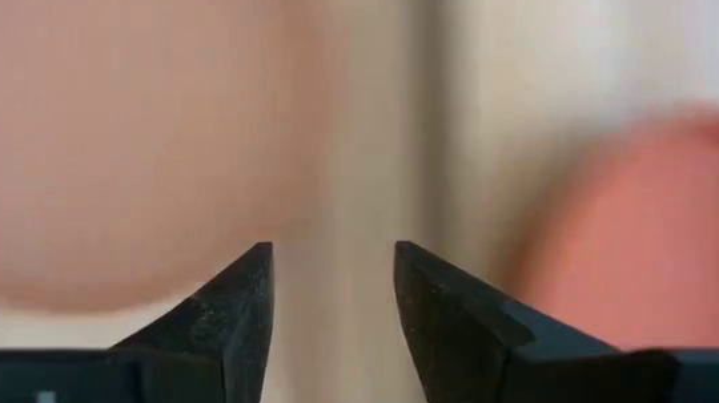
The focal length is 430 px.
[request] Which side edge of the image is the orange plate at x=634, y=221 not close to, right or left?
[reply] Left
[request] To push the orange plate at x=634, y=221 out of the shot without it ever being centred, should the camera turn right or left?
[reply] Left
